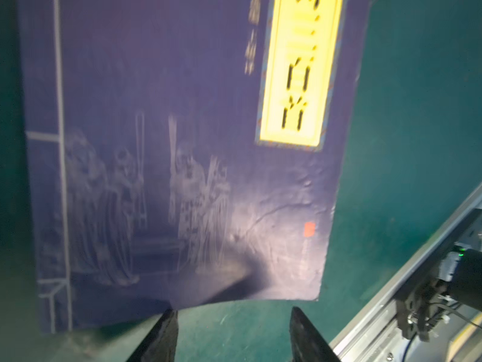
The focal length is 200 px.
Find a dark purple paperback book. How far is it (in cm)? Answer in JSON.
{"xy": [167, 156], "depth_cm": 8.0}
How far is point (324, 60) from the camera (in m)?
0.092
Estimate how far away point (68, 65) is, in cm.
6.4
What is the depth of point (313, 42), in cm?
8.9
